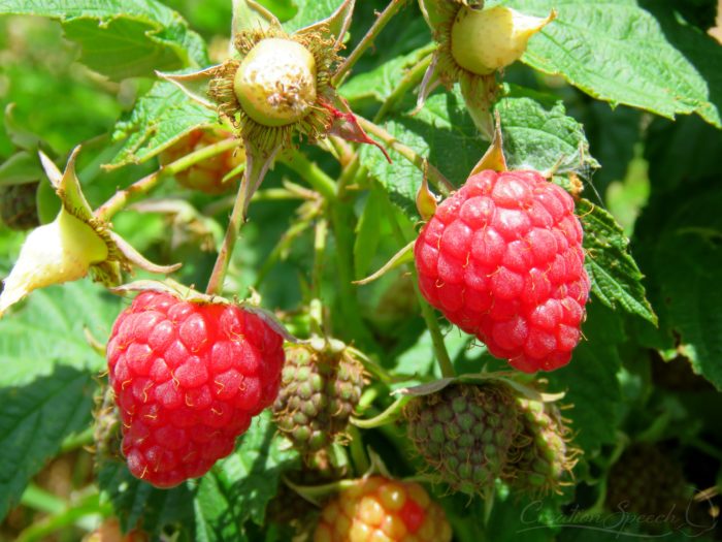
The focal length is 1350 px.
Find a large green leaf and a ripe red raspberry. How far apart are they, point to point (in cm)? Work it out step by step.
Large green leaf: pixel (465, 148), depth ≈ 16.4 cm
Ripe red raspberry: pixel (509, 267), depth ≈ 14.3 cm
Gap in the image plane ≈ 1.5 cm
Depth gap = 16.4 - 14.3 = 2.1 cm
Distance = √(gap in the image plane² + depth gap²) = √(1.5² + 2.1²) = 2.6 cm
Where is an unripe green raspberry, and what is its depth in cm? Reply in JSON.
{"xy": [464, 433], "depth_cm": 15.7}
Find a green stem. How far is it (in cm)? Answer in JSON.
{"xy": [425, 307], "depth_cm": 16.4}
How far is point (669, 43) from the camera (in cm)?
18.1
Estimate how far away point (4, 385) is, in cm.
20.8
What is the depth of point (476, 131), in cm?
16.5
